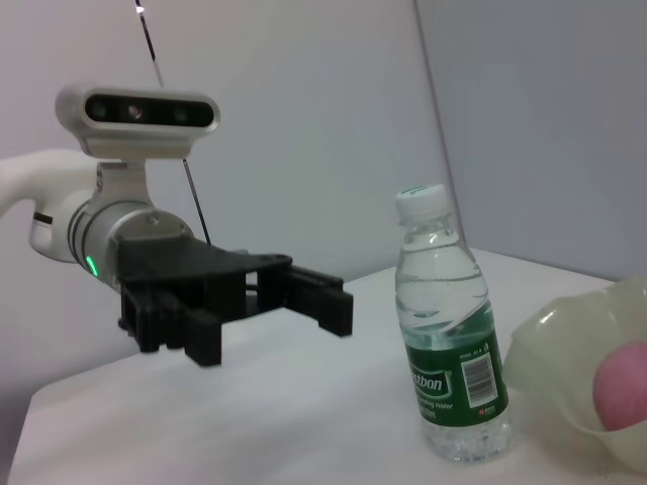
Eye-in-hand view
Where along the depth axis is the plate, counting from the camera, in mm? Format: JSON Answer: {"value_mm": 436}
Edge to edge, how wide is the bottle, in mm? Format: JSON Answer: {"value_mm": 57}
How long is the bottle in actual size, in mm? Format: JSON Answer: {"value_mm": 177}
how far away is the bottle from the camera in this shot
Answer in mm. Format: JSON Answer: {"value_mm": 373}
